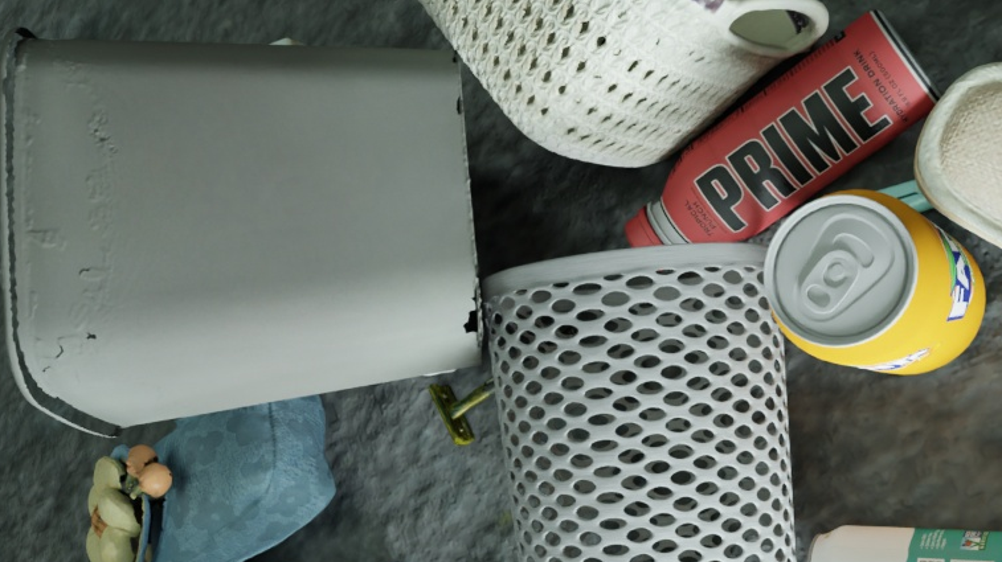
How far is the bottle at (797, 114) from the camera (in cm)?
65.9
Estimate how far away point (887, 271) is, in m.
0.55
